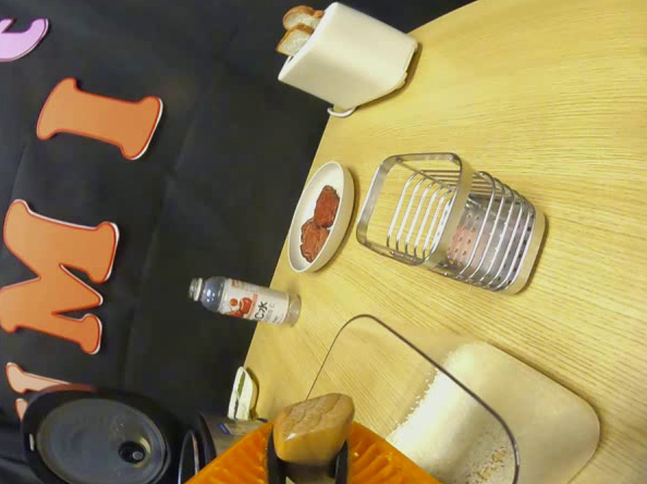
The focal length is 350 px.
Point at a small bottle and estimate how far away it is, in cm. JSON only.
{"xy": [245, 298], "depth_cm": 52.3}
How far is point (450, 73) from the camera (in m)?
0.325
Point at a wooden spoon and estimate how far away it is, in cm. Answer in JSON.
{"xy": [313, 427], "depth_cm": 10.4}
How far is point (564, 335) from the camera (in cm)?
16.5
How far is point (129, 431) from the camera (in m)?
0.377
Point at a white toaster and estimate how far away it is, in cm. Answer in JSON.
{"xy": [348, 58], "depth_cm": 36.3}
